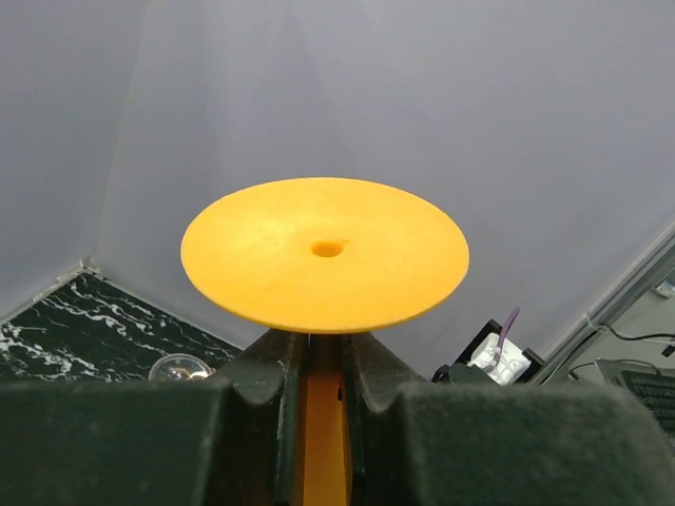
In camera coordinates, the surface at (210, 148) has a depth of 824 mm.
The camera sees the surface at (527, 139) at a depth of 702 mm.
The depth of the surface at (427, 61) is 677 mm.
Of the surface at (152, 388) and the surface at (24, 297), the one farther from the camera is the surface at (24, 297).
Between the surface at (454, 75) and the surface at (23, 289), the nearer to the camera turns out to be the surface at (454, 75).
The surface at (24, 297) and the surface at (454, 75) are 920 mm apart.
A string stretched from the surface at (527, 139) to the surface at (210, 148) would measure 590 mm.
